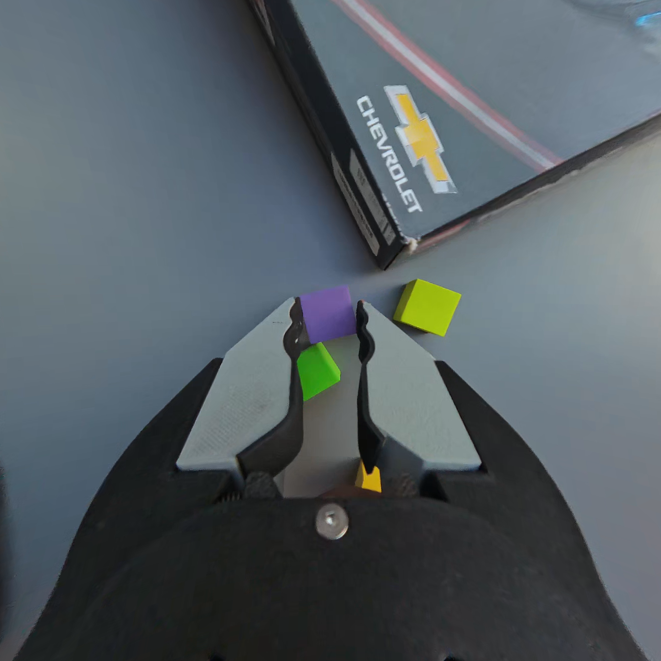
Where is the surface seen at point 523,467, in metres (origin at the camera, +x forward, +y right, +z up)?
(0.063, 0.044, -0.031)

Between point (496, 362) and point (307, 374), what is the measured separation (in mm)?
121

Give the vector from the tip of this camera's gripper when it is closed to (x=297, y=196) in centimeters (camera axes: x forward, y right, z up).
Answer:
(2.4, -2.0, 7.1)

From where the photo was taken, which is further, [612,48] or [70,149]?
[70,149]

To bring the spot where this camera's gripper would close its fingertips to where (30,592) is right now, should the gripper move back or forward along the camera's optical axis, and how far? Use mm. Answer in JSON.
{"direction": "forward", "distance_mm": 55}

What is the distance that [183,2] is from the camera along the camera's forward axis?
170mm

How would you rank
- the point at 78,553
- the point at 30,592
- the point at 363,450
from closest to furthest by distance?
the point at 78,553 < the point at 363,450 < the point at 30,592

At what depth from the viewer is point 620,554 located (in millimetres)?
181

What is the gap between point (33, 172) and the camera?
0.604ft

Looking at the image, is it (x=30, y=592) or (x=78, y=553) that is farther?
(x=30, y=592)

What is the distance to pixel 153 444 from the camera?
0.067m

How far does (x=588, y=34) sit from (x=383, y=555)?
0.169m

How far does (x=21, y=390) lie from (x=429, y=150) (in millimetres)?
293

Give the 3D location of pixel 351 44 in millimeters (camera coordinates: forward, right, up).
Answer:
(100, 8, 103)

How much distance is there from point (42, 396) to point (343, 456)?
0.216 metres

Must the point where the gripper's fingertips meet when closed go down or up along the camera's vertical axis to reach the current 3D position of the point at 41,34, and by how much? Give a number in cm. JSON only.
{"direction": "up", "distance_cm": 17.4}

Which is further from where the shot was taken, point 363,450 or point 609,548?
point 609,548

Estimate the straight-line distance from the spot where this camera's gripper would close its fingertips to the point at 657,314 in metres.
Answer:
0.200

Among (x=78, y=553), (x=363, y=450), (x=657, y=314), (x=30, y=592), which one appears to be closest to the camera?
(x=78, y=553)

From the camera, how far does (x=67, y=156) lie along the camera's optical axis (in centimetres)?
18.2

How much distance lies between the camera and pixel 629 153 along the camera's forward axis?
16.3cm

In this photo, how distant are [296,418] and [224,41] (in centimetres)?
23.0

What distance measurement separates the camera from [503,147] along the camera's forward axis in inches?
3.93

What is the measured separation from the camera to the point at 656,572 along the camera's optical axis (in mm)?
180

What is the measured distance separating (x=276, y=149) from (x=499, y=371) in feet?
0.656

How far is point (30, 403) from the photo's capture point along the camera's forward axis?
0.646 feet

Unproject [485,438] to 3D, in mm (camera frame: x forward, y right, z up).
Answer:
(69, 39, -27)
